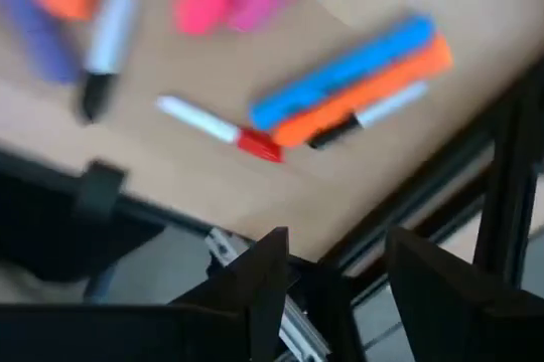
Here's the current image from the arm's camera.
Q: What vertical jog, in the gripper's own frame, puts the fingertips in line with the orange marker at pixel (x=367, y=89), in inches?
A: Go 1.5 inches up.
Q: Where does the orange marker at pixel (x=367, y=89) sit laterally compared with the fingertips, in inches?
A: Just about 1.2 inches to the right.
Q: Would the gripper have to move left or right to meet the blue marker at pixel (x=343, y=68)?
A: Going by the photo, right.
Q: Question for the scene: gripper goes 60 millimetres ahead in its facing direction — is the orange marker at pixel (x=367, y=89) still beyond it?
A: yes
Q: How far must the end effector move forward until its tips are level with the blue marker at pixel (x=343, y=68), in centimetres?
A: About 11.9 centimetres, forward only.
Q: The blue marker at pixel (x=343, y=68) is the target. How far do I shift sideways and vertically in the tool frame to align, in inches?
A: The gripper should go 0.6 inches to the right and 2.0 inches up.
